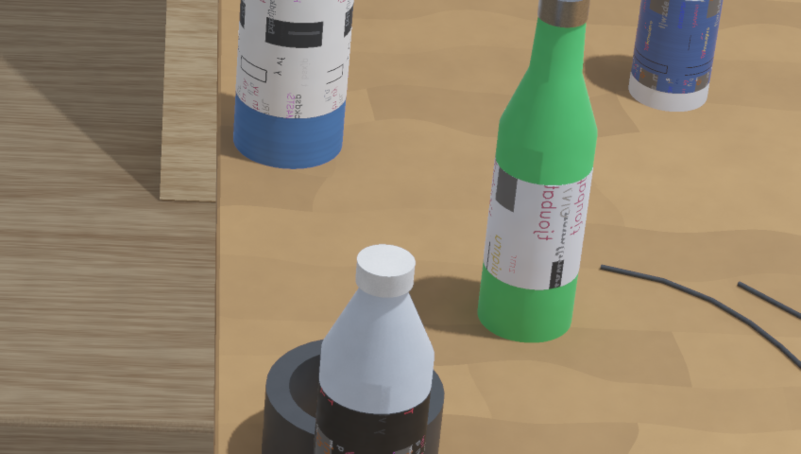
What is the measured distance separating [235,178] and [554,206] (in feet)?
0.92

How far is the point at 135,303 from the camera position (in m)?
2.93

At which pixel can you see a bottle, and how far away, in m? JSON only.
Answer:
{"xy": [540, 185], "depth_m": 1.562}

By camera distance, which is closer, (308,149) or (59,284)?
(308,149)

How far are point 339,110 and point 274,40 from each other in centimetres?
7.9

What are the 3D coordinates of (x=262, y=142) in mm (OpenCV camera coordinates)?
(-94, -57, 1771)

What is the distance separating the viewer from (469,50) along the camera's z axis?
1.94m

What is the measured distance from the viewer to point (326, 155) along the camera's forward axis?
1.78 meters

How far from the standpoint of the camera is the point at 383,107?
1.86 m

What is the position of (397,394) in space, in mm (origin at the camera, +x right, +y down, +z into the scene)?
(-2, 87, 1354)

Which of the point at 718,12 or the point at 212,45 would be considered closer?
the point at 718,12

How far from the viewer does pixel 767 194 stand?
1.80m

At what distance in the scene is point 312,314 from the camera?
1631 millimetres

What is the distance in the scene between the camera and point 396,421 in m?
1.36

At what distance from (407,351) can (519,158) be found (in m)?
0.24

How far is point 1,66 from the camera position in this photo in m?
3.36

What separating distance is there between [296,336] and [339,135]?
22.4cm

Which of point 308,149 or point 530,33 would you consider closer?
point 308,149
